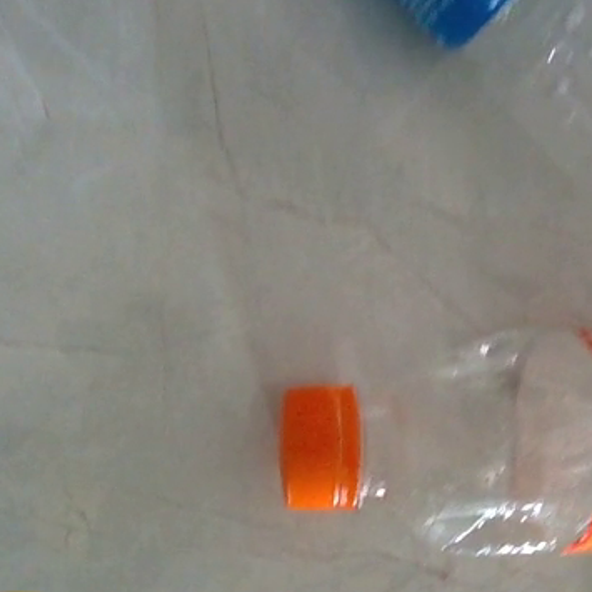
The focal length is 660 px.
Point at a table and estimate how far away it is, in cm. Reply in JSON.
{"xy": [100, 311], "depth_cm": 15.8}
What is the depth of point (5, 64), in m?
0.15
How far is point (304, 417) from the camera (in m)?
0.15
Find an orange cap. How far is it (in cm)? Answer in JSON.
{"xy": [322, 449], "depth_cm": 15.3}
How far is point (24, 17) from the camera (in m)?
0.15
